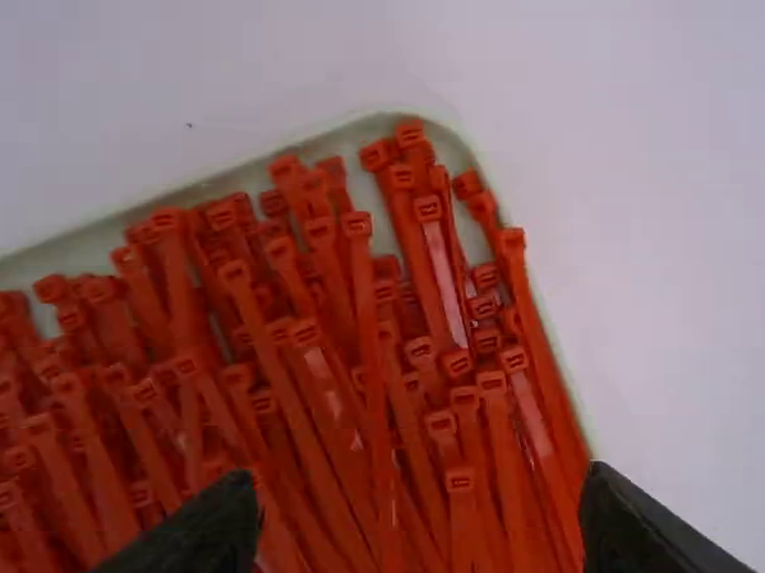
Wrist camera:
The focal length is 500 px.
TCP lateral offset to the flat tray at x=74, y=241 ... 114 mm to the left.
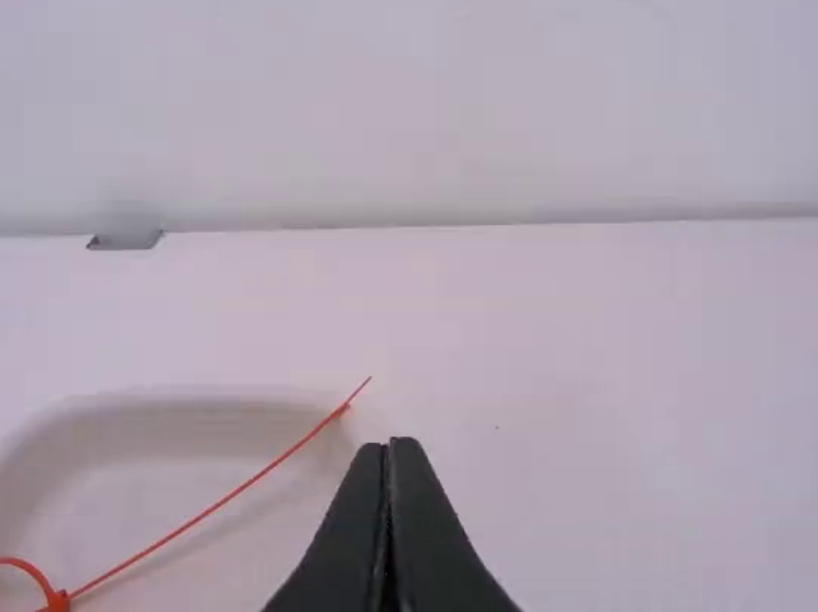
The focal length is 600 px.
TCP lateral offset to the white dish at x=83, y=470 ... 170 mm to the left.
